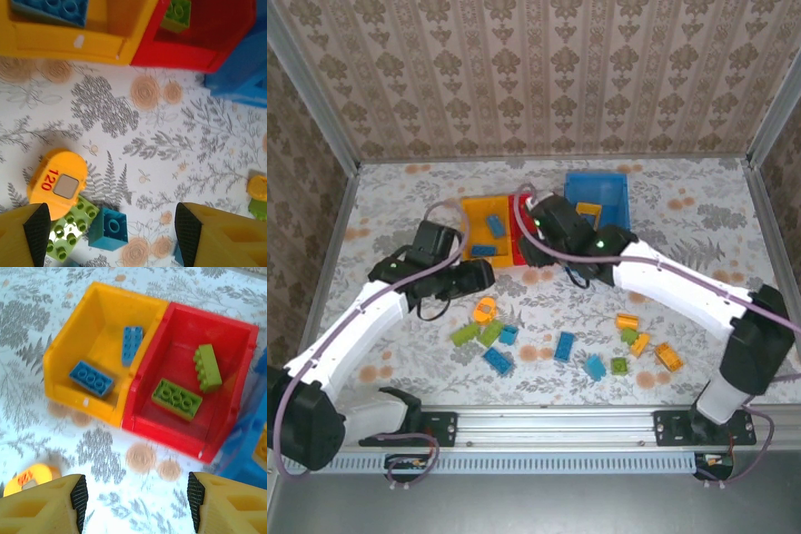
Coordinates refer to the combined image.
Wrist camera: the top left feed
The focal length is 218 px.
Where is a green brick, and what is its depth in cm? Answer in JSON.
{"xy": [70, 228], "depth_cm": 21.6}
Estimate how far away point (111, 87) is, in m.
0.241
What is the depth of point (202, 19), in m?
0.270
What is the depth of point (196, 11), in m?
0.277
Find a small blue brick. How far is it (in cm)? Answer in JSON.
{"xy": [108, 227], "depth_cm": 22.2}
